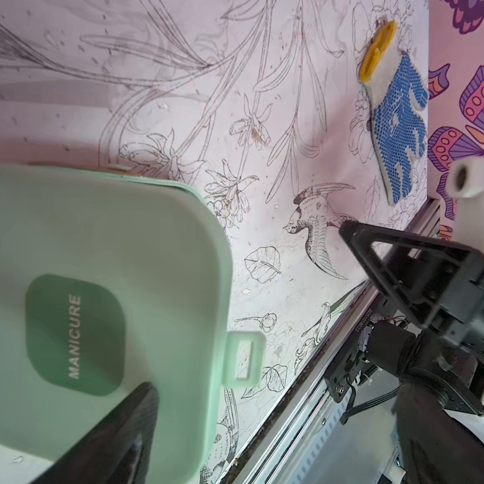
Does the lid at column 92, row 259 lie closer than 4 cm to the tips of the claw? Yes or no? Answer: no
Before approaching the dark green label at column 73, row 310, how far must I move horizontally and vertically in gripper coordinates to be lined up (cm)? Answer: 7.5 cm to the left and 2.2 cm up
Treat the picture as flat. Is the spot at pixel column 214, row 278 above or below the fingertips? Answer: above
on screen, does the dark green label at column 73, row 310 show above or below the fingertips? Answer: above
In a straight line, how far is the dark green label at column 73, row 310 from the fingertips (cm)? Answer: ~8.0 cm
